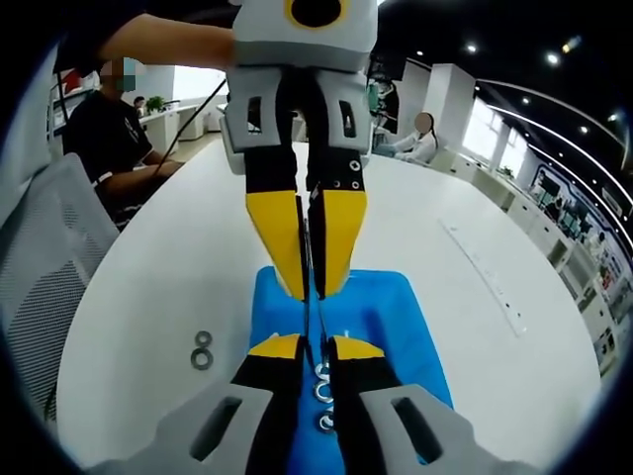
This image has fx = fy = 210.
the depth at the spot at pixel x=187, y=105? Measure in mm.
About 3100 millimeters.
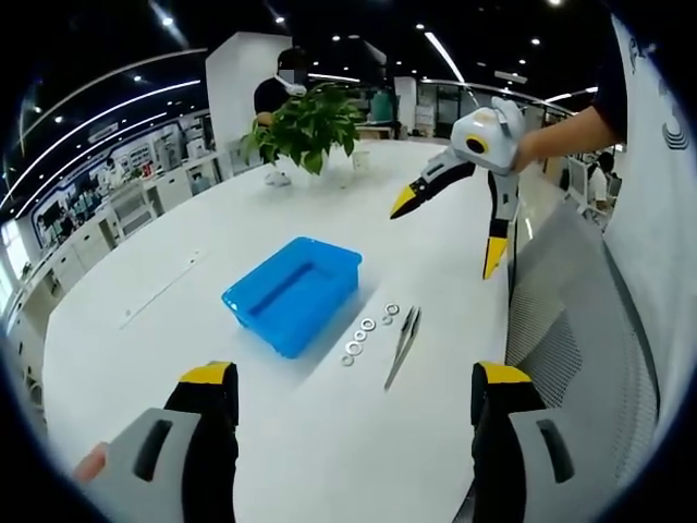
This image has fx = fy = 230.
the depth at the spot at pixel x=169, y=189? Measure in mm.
About 1785 millimeters.
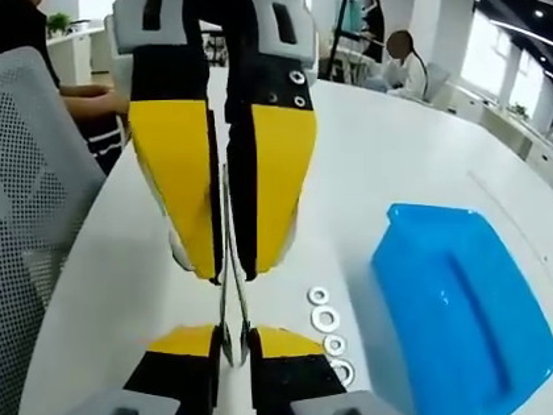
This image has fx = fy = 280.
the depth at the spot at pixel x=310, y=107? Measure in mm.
About 82 millimeters.
